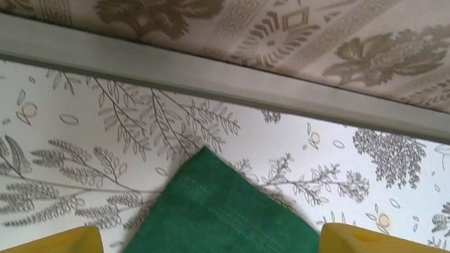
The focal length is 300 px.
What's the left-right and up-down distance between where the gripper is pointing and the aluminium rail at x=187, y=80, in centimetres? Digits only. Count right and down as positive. [-1.2, -2.0]
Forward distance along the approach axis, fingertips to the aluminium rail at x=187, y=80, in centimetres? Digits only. 9.9
